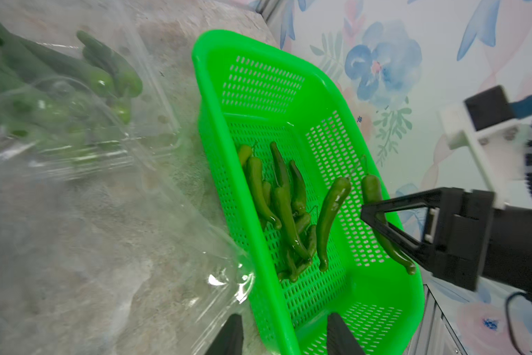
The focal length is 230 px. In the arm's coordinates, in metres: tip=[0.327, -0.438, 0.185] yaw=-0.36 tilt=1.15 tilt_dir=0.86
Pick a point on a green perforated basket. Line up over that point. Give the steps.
Green perforated basket: pixel (271, 98)
Spot straight below the gripper: (172, 335)
Error right in the picture ~ 0.063 m
Error up in the picture ~ 0.304 m
Picture right, in the arm's axes = (cos(yaw), sin(yaw)) = (cos(-0.36), sin(-0.36)) = (0.936, -0.352)
Picture up, in the arm's axes = (-sin(yaw), cos(yaw)) = (0.352, 0.936)
Move = error right * picture right + error up * picture up = 0.063 * (0.936, -0.352) + 0.304 * (0.352, 0.936) = (0.166, 0.262) m
New position = tip + move = (0.327, -0.438) + (0.166, 0.262) = (0.493, -0.176) m
Distance to move = sqrt(0.166**2 + 0.262**2) = 0.310 m
Lined up already (within 0.02 m)? 0.310 >= 0.02, so no
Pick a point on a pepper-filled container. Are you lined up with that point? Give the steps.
Pepper-filled container: pixel (53, 69)
Spot straight below the gripper: (172, 335)
Error right in the picture ~ -0.150 m
Error up in the picture ~ 0.174 m
Picture right, in the arm's axes = (cos(yaw), sin(yaw)) = (cos(-0.36), sin(-0.36)) = (0.936, -0.352)
Picture up, in the arm's axes = (-sin(yaw), cos(yaw)) = (0.352, 0.936)
Move = error right * picture right + error up * picture up = -0.150 * (0.936, -0.352) + 0.174 * (0.352, 0.936) = (-0.079, 0.216) m
New position = tip + move = (0.327, -0.438) + (-0.079, 0.216) = (0.248, -0.222) m
Distance to move = sqrt((-0.079)**2 + 0.216**2) = 0.230 m
Lined up (within 0.02 m)? 0.230 >= 0.02, so no
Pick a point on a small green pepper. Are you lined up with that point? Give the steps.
Small green pepper: pixel (254, 166)
Spot straight below the gripper: (172, 335)
Error right in the picture ~ 0.049 m
Error up in the picture ~ 0.177 m
Picture right, in the arm's axes = (cos(yaw), sin(yaw)) = (cos(-0.36), sin(-0.36)) = (0.936, -0.352)
Picture up, in the arm's axes = (-sin(yaw), cos(yaw)) = (0.352, 0.936)
Move = error right * picture right + error up * picture up = 0.049 * (0.936, -0.352) + 0.177 * (0.352, 0.936) = (0.108, 0.148) m
New position = tip + move = (0.327, -0.438) + (0.108, 0.148) = (0.435, -0.290) m
Distance to move = sqrt(0.108**2 + 0.148**2) = 0.183 m
Lined up (within 0.02 m)? 0.183 >= 0.02, so no
